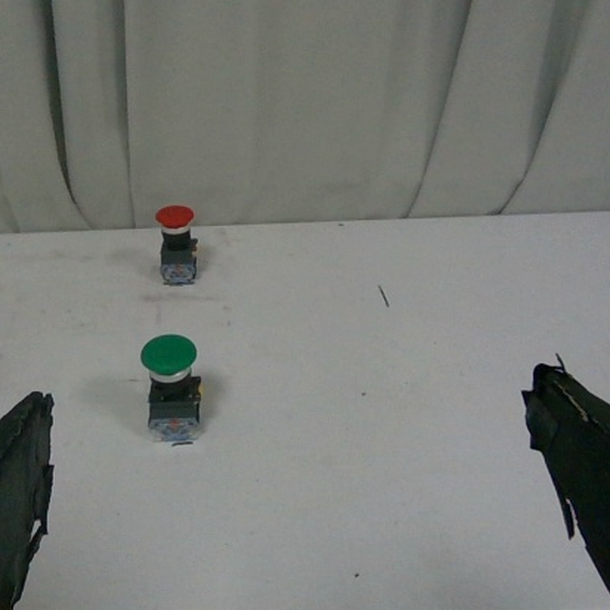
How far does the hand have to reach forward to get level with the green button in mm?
236 mm

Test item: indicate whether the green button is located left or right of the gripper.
left

